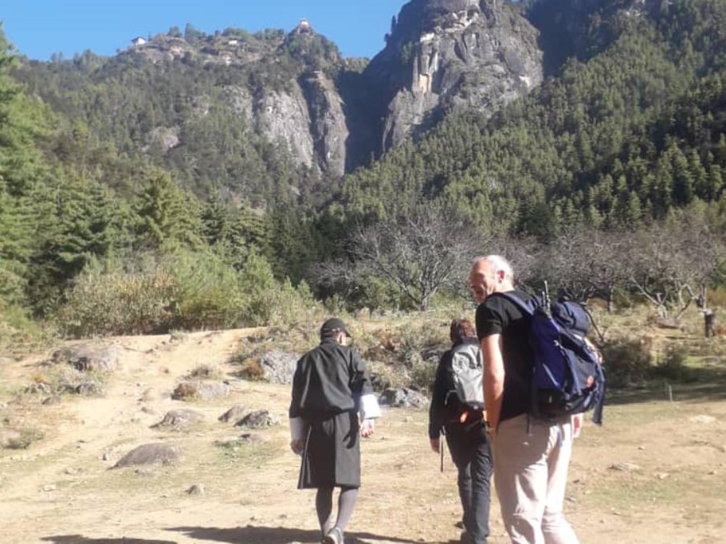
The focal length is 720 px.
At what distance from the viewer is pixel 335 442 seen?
428cm

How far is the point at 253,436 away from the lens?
9.23 meters

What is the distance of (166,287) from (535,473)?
54.8ft

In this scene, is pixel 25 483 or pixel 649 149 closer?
pixel 25 483

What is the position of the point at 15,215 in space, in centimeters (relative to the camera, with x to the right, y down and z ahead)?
(-1140, -186, 2374)

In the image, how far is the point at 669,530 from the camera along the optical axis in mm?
4718

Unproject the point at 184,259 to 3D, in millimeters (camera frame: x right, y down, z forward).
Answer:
(-4949, -354, 19957)

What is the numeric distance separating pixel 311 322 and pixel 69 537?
11386 mm

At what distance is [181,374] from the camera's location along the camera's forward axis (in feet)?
46.3

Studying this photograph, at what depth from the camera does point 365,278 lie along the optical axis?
30.7 metres

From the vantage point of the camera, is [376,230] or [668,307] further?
[376,230]

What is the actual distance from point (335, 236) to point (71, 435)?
4454 centimetres

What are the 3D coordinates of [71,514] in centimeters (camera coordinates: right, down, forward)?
(-244, 203, 604)

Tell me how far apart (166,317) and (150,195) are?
82.6 feet

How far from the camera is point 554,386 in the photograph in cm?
278

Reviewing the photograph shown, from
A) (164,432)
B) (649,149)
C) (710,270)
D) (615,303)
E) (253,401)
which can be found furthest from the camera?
(649,149)

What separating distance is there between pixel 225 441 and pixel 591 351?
7000 mm

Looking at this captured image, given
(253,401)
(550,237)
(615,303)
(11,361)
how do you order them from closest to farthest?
(253,401) → (11,361) → (615,303) → (550,237)

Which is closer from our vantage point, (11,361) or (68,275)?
(11,361)

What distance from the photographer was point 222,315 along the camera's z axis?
18.6 meters

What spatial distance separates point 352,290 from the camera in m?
32.1

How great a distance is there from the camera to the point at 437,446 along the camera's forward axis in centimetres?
411

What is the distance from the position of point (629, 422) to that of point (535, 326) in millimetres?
6893
